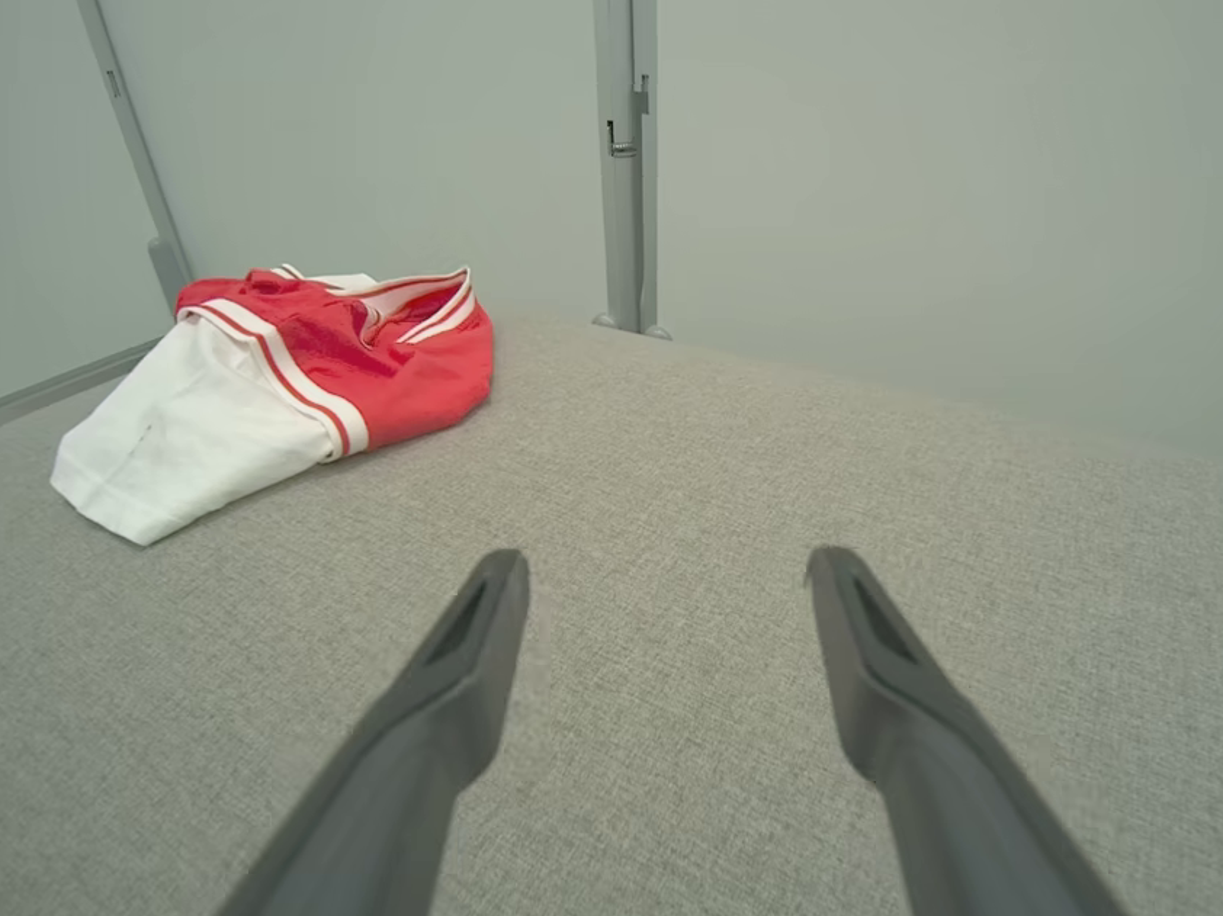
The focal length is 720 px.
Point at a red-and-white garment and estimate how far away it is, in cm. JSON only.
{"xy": [304, 370], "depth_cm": 36.2}
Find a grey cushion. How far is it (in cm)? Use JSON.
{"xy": [45, 704], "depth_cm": 24.5}
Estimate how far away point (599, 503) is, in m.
0.301
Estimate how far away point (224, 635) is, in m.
0.257
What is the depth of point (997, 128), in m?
0.553
